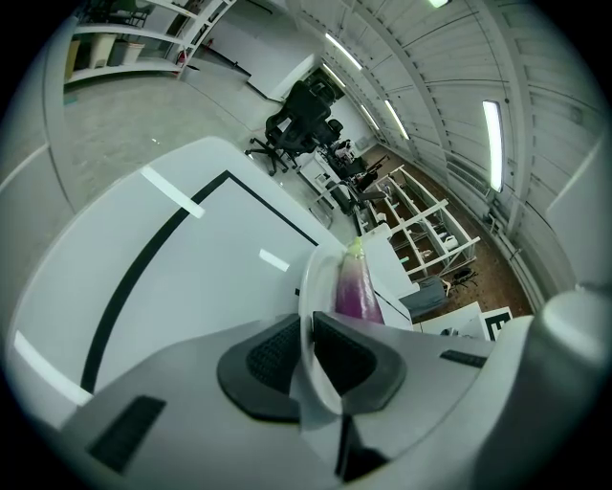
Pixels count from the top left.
1. How far from the camera would you say the point at <321, 173> is? Roughly is fine.
2.3 metres
2. Distance of the point at <337, 148> from the lens? Roughly is fine.
4.4 metres
3. So how far away from us is the point at <291, 156> in this picture? Roughly is fine.
2.1 metres
4. Report the point-to-point distance between the point at <254, 130> and the point at <229, 270>. Roughly is fine.
2.8 metres
5. Assess if the point at <229, 270> is at a larger distance from the camera than the point at <432, 256>.
No
6. the depth at the point at <254, 130>? Roughly is fine.
2.0 metres
7. Roughly how far is the point at <432, 256> from the point at <321, 173> in the actual scene? Roughly is fine.
2.4 metres
